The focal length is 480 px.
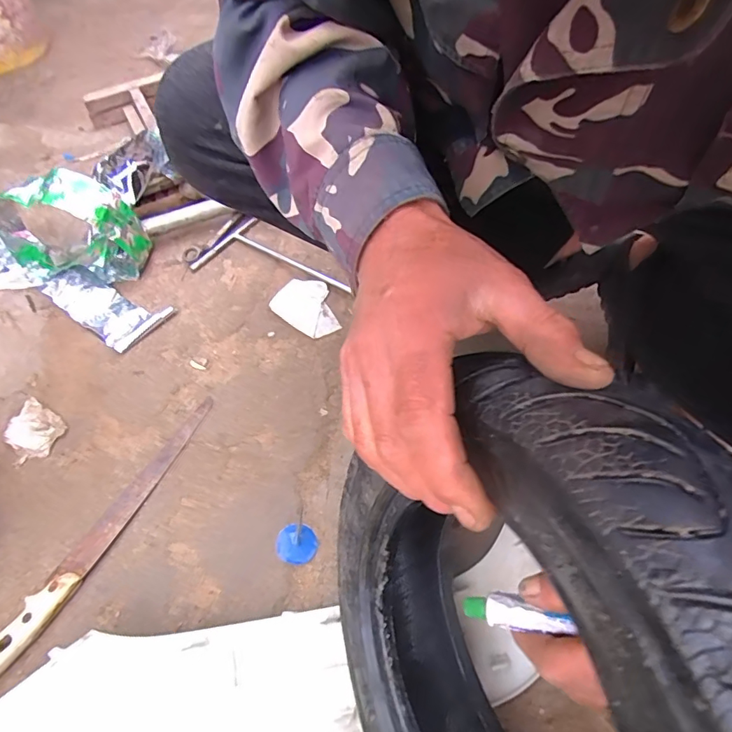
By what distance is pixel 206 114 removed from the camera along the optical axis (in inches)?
15.15

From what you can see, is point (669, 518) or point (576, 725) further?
point (576, 725)

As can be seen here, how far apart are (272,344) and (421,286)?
43.9 cm

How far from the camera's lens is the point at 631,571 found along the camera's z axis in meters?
0.15

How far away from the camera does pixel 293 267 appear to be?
70.5 cm

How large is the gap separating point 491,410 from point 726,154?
15.0cm

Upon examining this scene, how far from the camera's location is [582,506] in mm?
166

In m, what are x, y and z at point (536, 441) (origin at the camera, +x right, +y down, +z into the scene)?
(0.067, 0.030, 0.188)

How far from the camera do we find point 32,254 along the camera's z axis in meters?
0.69

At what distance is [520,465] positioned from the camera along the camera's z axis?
192 mm

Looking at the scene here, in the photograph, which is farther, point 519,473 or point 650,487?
point 519,473

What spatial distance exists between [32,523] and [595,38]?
0.61 m

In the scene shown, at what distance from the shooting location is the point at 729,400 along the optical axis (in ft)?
1.25

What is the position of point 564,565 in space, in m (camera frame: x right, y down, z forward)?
(0.073, 0.073, 0.175)

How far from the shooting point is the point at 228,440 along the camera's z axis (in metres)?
0.54

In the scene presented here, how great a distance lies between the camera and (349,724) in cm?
38.4

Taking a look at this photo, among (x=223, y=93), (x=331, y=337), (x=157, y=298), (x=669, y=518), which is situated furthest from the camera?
(x=157, y=298)

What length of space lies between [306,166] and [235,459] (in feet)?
1.13

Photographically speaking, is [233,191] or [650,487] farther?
[233,191]

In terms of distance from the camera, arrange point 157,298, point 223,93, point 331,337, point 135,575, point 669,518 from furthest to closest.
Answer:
point 157,298 → point 331,337 → point 135,575 → point 223,93 → point 669,518

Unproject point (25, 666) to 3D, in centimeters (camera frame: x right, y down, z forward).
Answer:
(-30.4, 26.8, 42.6)

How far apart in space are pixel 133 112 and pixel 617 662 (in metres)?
1.07

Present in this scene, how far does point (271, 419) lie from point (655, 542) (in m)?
0.46
